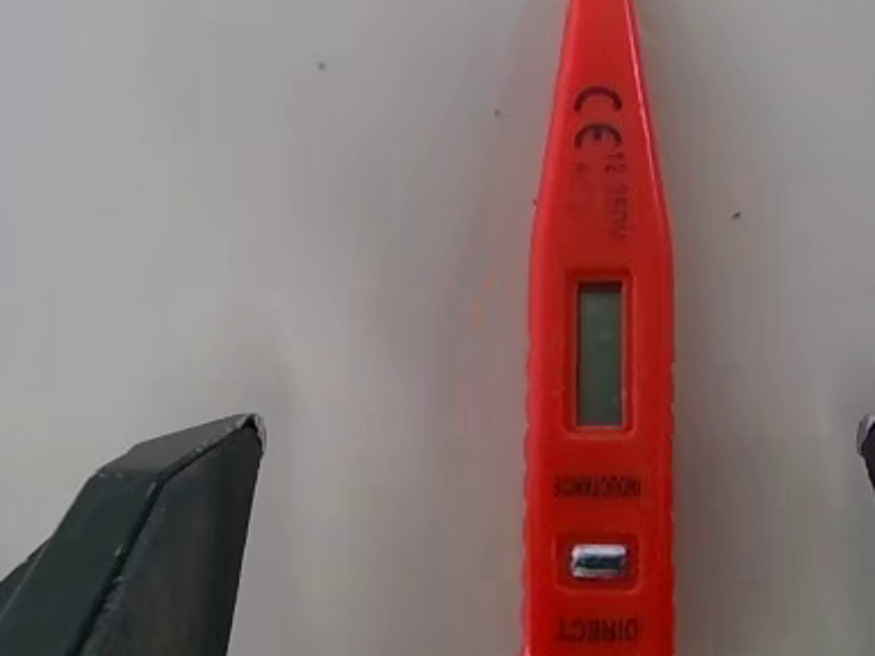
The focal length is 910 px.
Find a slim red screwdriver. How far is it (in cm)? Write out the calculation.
Location: (602, 356)
Edges: (532, 308), (673, 308)
Span in the image = 673 - 532 = 141 px
Actual span ~ 1.6 cm
Distance from the camera = focal length * actual span / span in the image = 910 * 1.6 / 141 = 10.3 cm
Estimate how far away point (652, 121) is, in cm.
10.4
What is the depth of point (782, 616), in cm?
10.5
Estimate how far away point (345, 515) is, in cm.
11.4
